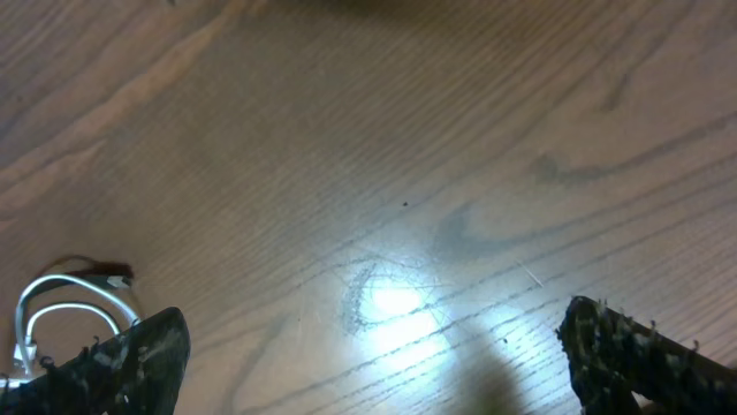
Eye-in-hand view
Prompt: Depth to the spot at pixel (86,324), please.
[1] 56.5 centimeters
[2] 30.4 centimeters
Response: 2

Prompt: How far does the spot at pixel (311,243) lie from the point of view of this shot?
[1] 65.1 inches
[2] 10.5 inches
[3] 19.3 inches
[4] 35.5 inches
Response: 2

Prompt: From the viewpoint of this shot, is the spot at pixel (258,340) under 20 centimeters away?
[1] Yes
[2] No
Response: 2

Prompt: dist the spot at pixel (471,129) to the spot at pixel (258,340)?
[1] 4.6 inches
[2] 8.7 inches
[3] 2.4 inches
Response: 2

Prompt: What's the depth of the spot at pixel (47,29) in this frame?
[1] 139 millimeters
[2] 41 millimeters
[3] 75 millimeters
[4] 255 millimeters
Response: 4

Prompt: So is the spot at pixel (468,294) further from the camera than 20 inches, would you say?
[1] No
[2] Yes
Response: 1

